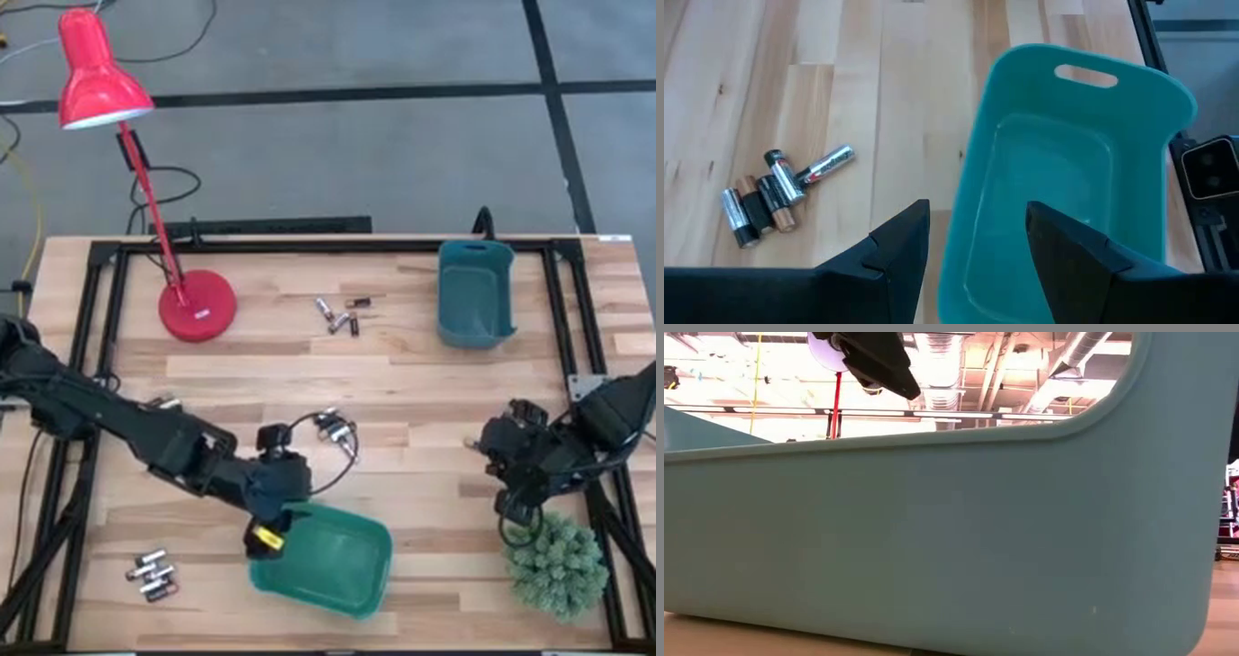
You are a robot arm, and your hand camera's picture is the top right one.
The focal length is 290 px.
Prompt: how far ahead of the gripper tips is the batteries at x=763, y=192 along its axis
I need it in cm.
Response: 11.1

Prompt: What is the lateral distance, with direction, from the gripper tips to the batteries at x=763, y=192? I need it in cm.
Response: left 16.3

